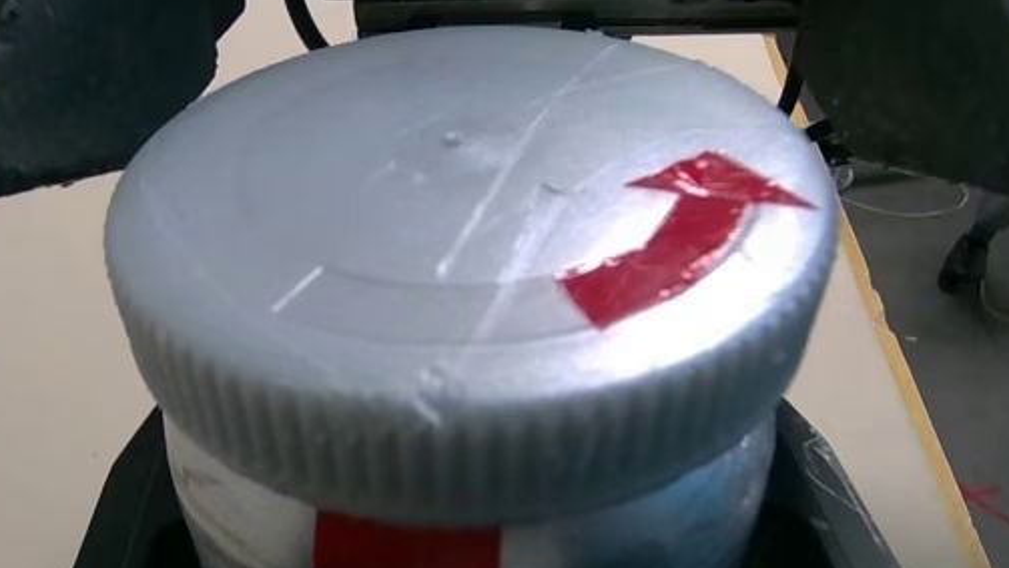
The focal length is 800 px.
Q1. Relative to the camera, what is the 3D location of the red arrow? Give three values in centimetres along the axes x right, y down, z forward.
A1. (2.7, -0.9, 6.7)

